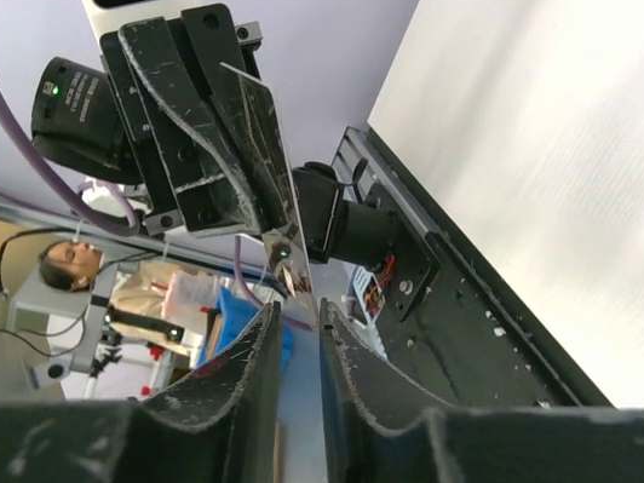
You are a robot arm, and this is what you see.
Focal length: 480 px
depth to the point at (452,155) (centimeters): 44.8
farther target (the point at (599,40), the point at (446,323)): point at (446,323)
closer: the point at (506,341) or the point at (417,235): point at (506,341)
